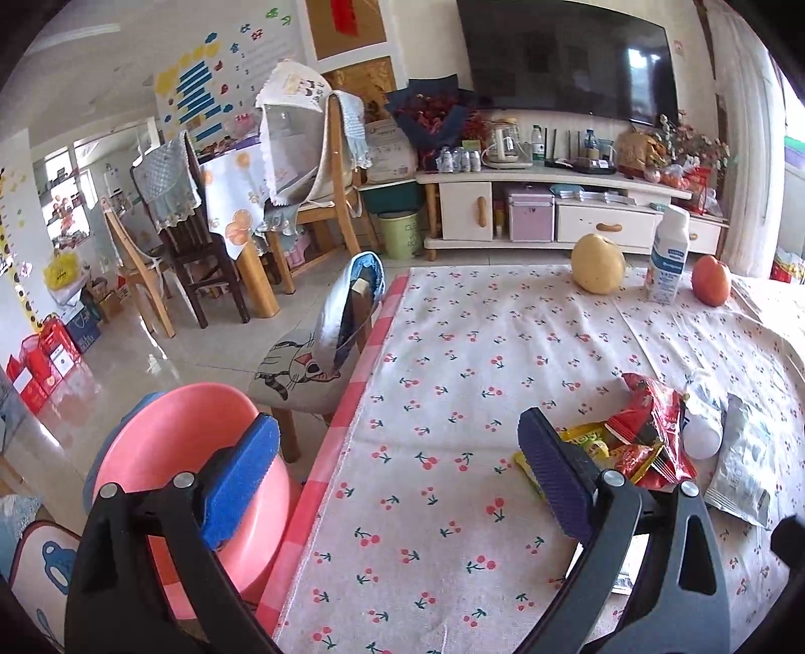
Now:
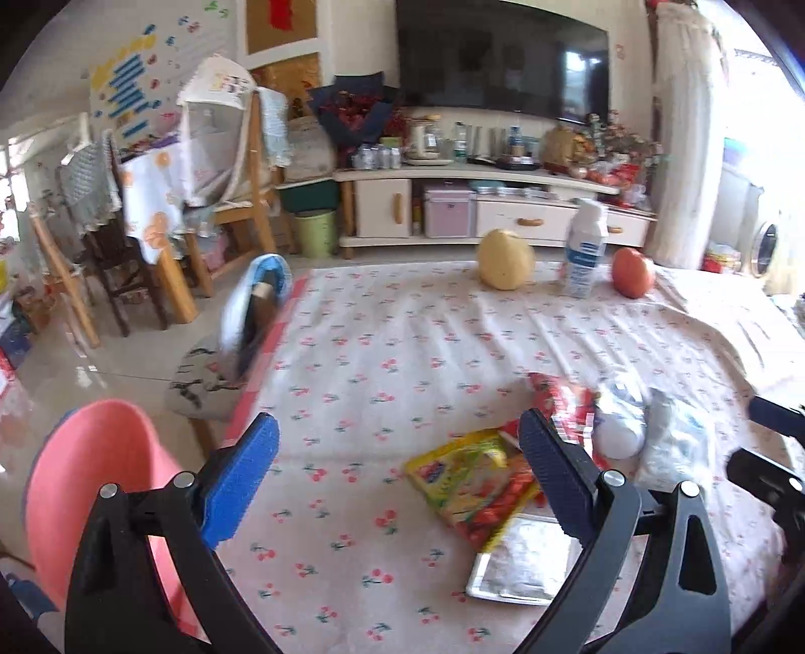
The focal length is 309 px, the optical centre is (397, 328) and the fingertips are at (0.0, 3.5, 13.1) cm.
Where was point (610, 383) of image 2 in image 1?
[695, 386]
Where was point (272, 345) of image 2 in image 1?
[380, 338]
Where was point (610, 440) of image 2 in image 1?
[693, 440]
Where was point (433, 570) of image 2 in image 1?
[535, 557]
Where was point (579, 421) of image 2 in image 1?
[669, 420]
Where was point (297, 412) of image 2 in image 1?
[408, 403]
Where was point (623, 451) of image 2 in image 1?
[706, 450]
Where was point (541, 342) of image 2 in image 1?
[633, 345]
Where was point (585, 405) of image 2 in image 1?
[674, 405]
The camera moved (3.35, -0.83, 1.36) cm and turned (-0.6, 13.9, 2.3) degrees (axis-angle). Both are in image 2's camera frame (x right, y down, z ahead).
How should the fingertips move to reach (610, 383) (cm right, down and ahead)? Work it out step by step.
Match in image 1: (695, 386)
Lens distortion: too large to triangulate
Estimated depth ~ 22.1 cm
Right of the camera ~ 18.6 cm
Down from the camera ~ 4.8 cm
From the fingertips = (right, down, depth) - fingertips = (18.6, 4.8, 22.1) - (0.0, 3.5, 13.1) = (18.6, 1.3, 9.0) cm
Between the fingers? no
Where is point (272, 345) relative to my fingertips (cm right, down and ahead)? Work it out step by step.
Match in image 1: (380, 338)
Lens distortion: too large to triangulate
Estimated depth ~ 32.8 cm
Right of the camera ~ -14.0 cm
Down from the camera ~ 1.9 cm
From the fingertips = (right, down, depth) - fingertips = (-14.0, 1.9, 32.8) - (0.0, 3.5, 13.1) = (-14.0, -1.6, 19.7) cm
Between the fingers? no
